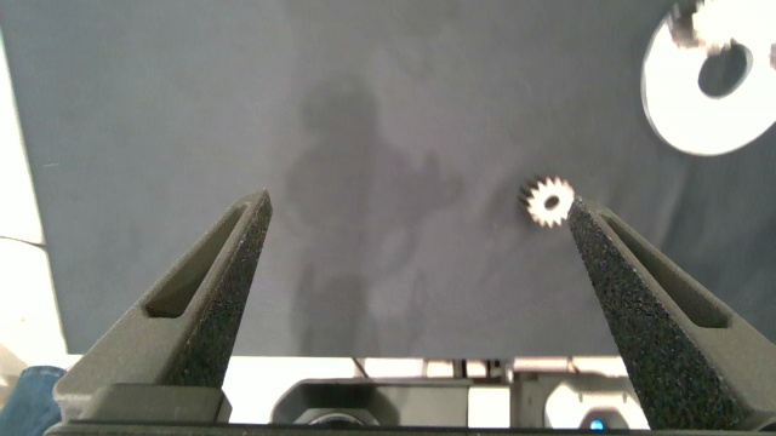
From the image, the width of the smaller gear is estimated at 4.3 centimetres.
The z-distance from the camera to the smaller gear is 35.0 centimetres.
